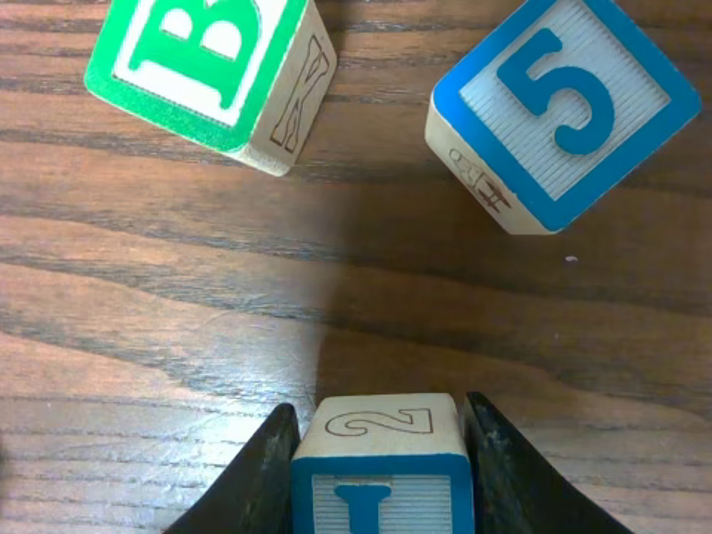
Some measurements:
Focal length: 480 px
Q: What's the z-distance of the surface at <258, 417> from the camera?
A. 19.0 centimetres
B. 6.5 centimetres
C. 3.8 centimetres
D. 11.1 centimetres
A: D
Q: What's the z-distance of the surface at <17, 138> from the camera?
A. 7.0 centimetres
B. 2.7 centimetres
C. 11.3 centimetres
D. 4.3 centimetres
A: C
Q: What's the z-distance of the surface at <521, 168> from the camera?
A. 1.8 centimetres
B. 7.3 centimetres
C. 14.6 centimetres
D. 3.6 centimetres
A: B
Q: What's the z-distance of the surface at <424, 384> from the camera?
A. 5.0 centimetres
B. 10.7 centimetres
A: B
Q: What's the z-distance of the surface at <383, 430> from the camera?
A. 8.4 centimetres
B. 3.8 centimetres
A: A
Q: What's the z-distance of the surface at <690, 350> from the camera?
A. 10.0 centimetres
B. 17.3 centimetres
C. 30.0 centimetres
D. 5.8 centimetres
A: A
